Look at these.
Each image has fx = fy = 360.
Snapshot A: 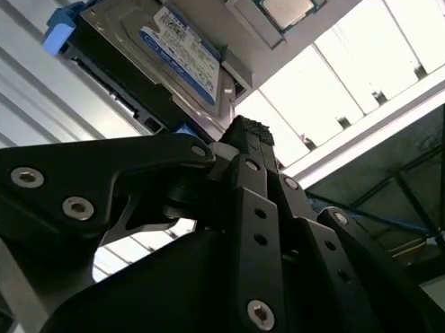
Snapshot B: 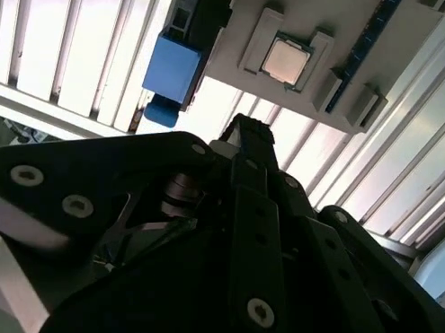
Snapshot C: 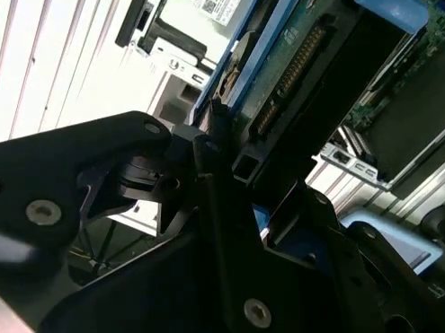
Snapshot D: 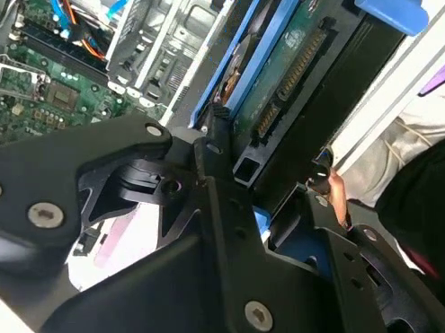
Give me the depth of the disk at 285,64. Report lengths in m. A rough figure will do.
Roughly 0.12 meters from the viewpoint.

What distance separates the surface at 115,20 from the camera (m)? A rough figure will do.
About 0.41 meters.

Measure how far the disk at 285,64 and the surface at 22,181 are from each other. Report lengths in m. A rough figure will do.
About 0.08 meters apart.

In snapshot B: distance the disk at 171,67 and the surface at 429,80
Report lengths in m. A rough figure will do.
About 0.27 meters.

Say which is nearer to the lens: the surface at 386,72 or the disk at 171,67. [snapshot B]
The disk at 171,67 is nearer.

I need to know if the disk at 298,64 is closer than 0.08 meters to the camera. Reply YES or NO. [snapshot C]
NO

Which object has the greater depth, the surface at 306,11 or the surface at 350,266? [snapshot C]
The surface at 306,11 is farther.

